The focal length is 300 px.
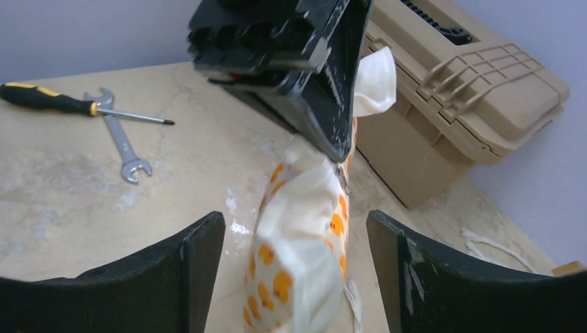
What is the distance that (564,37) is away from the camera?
1.402ft

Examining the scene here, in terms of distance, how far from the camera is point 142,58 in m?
0.491

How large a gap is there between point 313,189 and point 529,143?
0.512 metres

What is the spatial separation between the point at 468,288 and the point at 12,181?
440mm

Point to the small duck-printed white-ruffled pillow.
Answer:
(297, 278)

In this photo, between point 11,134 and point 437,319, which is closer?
point 437,319

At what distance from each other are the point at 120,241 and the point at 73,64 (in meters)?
0.294

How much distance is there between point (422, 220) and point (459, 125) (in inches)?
7.52

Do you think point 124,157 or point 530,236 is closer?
point 124,157

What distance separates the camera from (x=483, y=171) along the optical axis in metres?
0.564

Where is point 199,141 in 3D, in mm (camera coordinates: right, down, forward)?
(-145, -43, 438)

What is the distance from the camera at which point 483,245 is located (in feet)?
1.596

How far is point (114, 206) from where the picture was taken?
34.5cm

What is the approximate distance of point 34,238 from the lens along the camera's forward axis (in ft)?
0.990

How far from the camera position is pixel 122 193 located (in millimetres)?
358

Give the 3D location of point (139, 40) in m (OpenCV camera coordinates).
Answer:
(-0.253, -0.206, 0.471)

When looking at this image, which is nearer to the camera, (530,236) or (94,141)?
(94,141)

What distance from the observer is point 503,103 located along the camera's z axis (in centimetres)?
32.7
